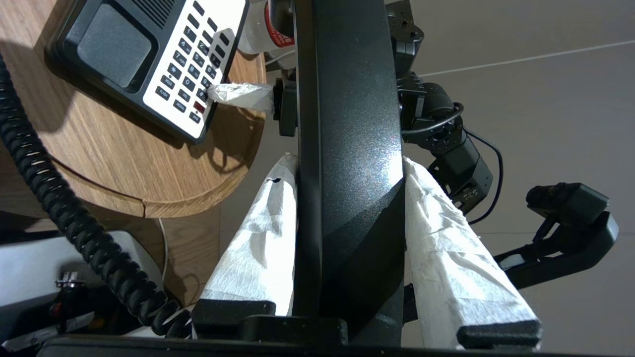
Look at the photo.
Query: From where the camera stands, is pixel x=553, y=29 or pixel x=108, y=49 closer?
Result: pixel x=108, y=49
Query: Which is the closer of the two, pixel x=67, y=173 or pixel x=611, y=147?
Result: pixel x=67, y=173
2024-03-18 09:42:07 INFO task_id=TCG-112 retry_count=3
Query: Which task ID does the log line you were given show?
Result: The log line shows task ID TCG-112.
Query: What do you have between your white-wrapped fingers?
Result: A long black phone handset
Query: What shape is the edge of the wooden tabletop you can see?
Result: The edge of the wooden tabletop is curved, as if it were round.
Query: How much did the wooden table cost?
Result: Can't tell from the photo
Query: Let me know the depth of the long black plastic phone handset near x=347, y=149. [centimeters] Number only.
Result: 9.9
